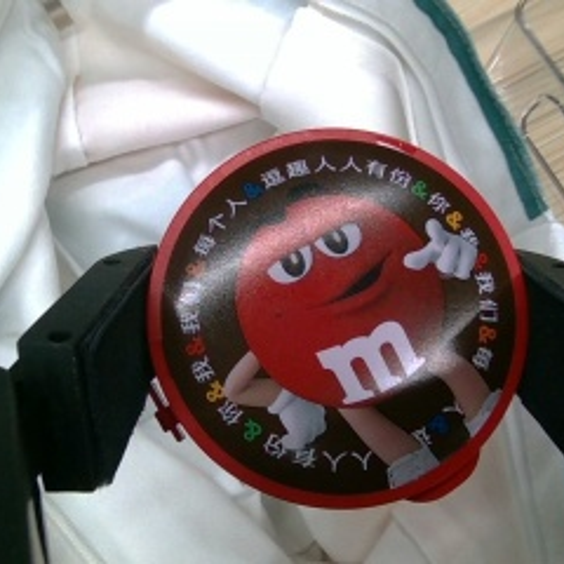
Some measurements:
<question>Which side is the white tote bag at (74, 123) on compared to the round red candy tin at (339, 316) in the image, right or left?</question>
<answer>Left</answer>
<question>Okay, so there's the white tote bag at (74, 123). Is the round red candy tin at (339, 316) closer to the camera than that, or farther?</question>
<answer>Closer</answer>
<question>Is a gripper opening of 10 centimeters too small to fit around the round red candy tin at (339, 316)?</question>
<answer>No</answer>
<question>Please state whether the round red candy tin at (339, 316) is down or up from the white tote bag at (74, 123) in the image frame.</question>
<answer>Down</answer>
